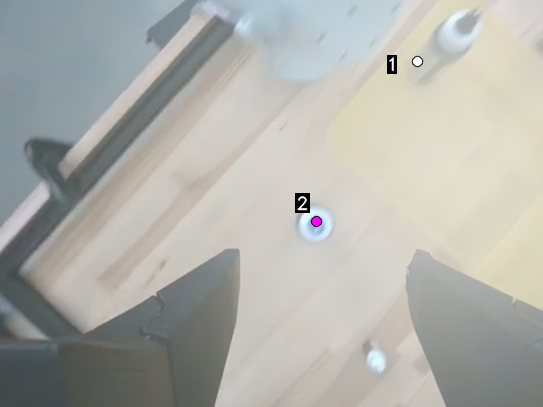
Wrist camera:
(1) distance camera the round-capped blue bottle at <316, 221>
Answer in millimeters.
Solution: 390
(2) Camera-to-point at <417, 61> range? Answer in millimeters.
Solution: 361
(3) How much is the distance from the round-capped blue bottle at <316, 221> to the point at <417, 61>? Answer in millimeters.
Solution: 194
